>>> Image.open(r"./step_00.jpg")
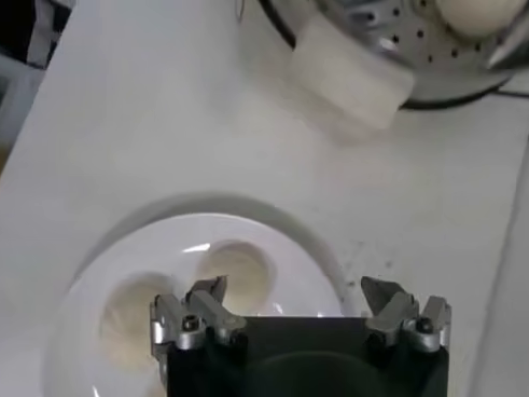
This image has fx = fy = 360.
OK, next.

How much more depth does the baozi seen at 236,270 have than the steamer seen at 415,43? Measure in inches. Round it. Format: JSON {"estimate_in": 4}
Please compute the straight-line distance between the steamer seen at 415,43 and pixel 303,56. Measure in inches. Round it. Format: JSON {"estimate_in": 5}
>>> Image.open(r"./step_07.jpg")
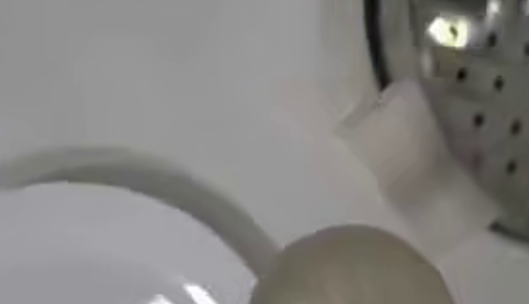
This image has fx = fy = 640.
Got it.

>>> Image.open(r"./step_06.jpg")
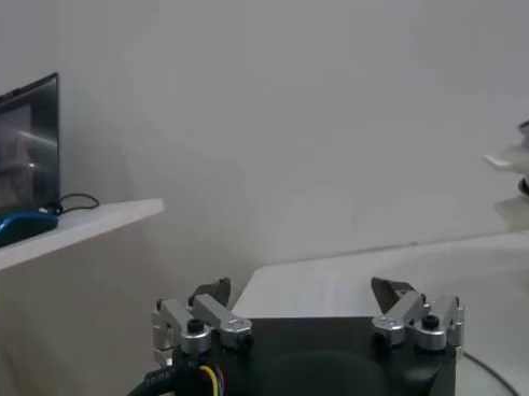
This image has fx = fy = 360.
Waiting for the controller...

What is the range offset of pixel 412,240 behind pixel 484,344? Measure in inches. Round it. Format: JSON {"estimate_in": 13}
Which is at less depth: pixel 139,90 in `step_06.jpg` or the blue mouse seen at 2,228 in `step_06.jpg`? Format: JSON {"estimate": "blue mouse seen at 2,228 in `step_06.jpg`"}
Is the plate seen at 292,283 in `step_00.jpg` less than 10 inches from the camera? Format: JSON {"estimate": false}
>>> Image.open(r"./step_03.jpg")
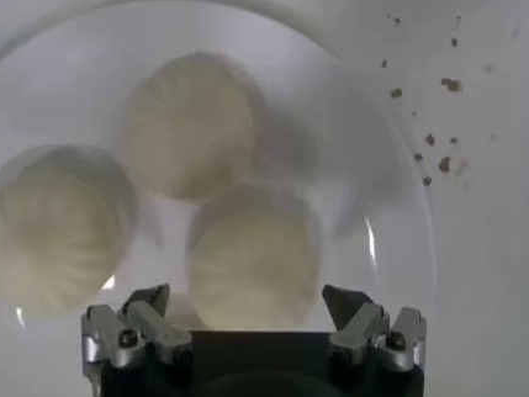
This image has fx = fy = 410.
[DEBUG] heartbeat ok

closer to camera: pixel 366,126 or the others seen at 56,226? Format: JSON {"estimate": "others seen at 56,226"}
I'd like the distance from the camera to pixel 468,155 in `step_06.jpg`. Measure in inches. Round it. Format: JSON {"estimate_in": 25}
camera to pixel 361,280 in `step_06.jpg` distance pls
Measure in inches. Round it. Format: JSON {"estimate_in": 24}
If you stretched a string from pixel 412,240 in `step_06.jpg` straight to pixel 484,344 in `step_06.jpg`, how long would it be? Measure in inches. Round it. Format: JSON {"estimate_in": 13}
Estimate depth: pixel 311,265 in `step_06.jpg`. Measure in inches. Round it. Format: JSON {"estimate_in": 28}
